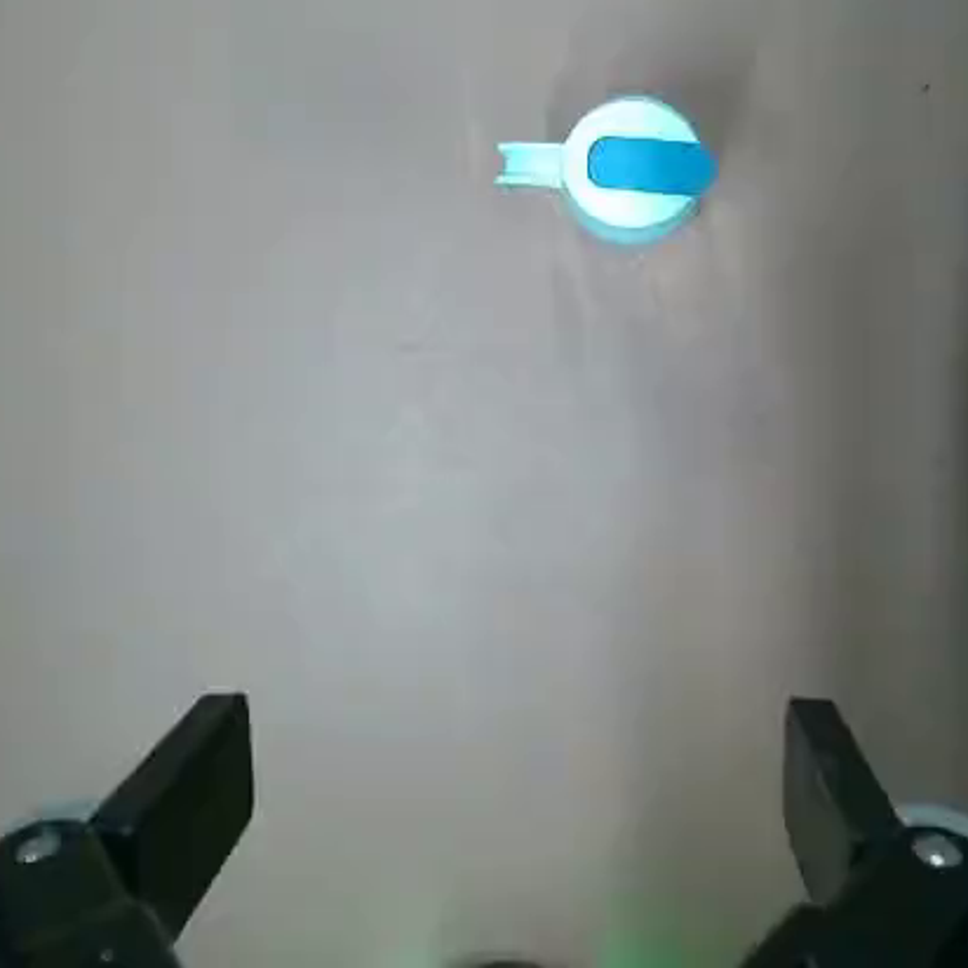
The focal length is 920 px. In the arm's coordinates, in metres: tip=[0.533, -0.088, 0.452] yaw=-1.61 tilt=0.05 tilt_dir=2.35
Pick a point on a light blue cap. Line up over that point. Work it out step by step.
Light blue cap: pixel (633, 167)
Spot straight below the gripper: (594, 382)
Offset right in the picture ≈ 0.021 m
Offset up in the picture ≈ 0.117 m
Picture right, in the arm's axes = (cos(yaw), sin(yaw)) = (cos(-1.61), sin(-1.61)) = (-0.039, -0.999)
Picture up, in the arm's axes = (-sin(yaw), cos(yaw)) = (0.999, -0.039)
Move = offset right × picture right + offset up × picture up = 0.021 × (-0.039, -0.999) + 0.117 × (0.999, -0.039) = (0.116, -0.026) m
New position = tip + move = (0.533, -0.088) + (0.116, -0.026) = (0.649, -0.114) m
Distance to move = √(0.116² + (-0.026)²) = 0.119 m
Already lined up (within 0.02 m)? 0.119 ≥ 0.02, so no
